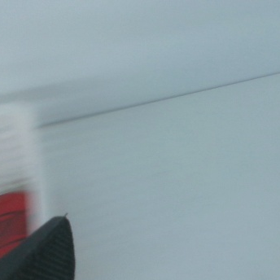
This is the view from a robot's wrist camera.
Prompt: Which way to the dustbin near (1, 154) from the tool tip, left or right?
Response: left

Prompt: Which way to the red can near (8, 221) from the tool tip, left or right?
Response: left

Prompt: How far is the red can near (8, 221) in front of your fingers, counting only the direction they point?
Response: 251 mm

